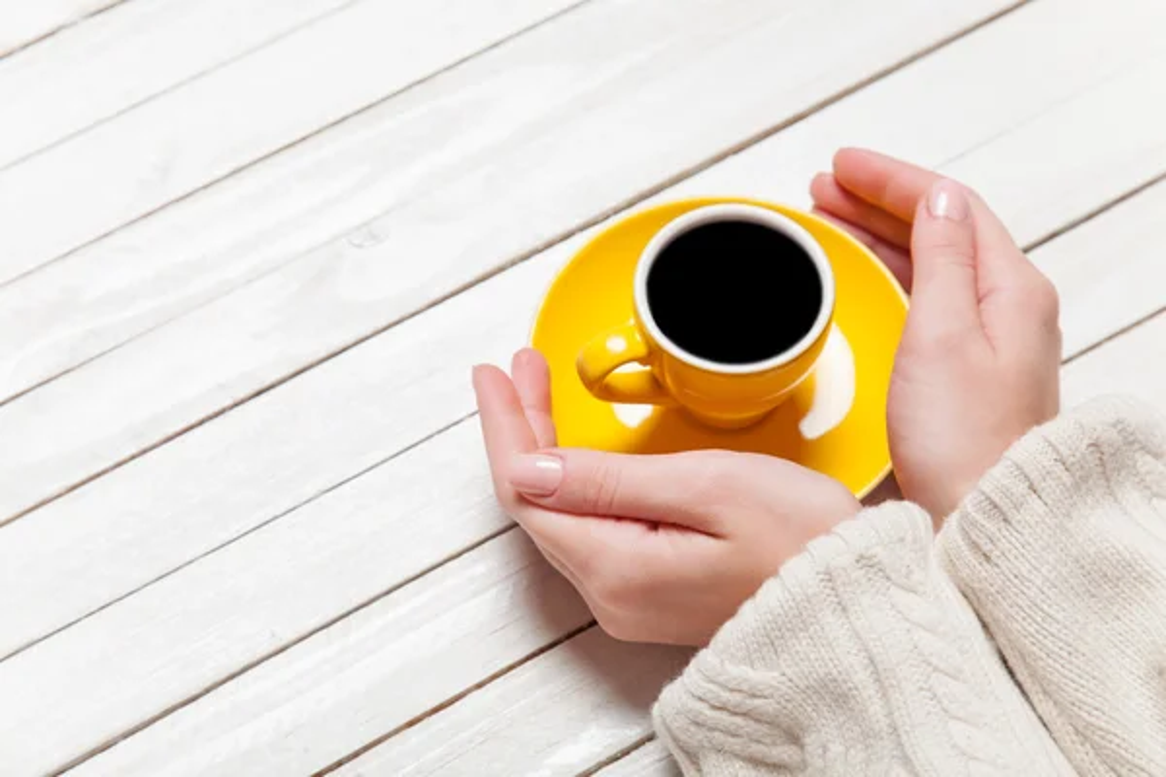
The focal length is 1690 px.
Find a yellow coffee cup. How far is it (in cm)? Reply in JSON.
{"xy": [723, 304], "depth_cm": 51.6}
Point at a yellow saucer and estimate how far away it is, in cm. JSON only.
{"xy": [788, 432], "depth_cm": 56.0}
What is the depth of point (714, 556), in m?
0.526
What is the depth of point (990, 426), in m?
0.526
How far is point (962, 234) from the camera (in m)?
0.547
